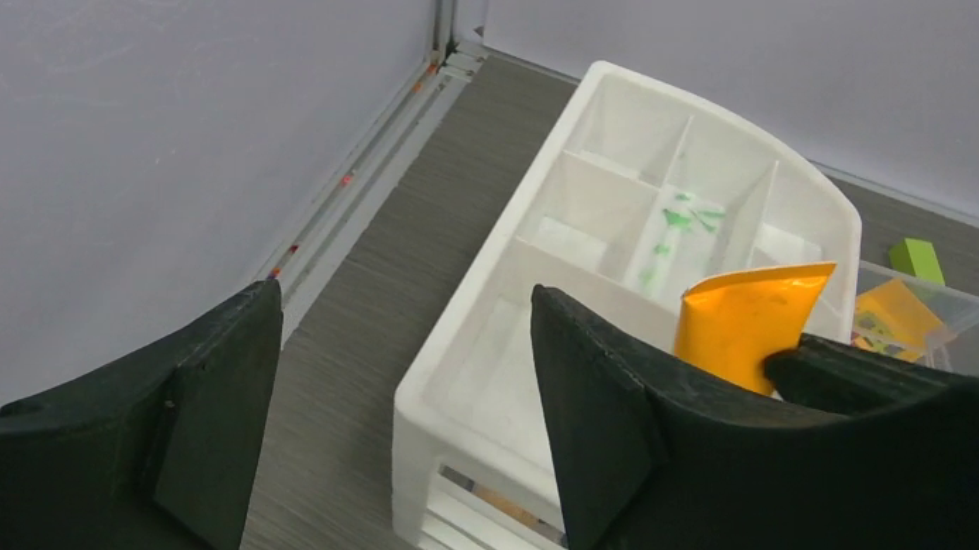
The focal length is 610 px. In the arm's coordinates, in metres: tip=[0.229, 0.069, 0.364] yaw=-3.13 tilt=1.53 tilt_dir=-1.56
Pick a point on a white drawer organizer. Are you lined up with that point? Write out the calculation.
White drawer organizer: pixel (690, 226)
Where the gripper would land, going straight down: (398, 430)
Gap right in the picture ≈ 0.167 m
Gap up in the picture ≈ 0.135 m
Picture right, in the arm's axes = (cos(yaw), sin(yaw)) = (cos(-3.13), sin(-3.13)) = (-1.000, -0.012)
Picture up, in the arm's axes = (-sin(yaw), cos(yaw)) = (0.012, -1.000)
Move = gap right × picture right + gap up × picture up = 0.167 × (-1.000, -0.012) + 0.135 × (0.012, -1.000) = (-0.165, -0.137) m
Goal = tip + move = (0.229, 0.069) + (-0.165, -0.137) = (0.064, -0.068) m
Distance to move = √((-0.165)² + (-0.137)²) = 0.214 m
Lined up (within 0.02 m)? 0.214 ≥ 0.02, so no
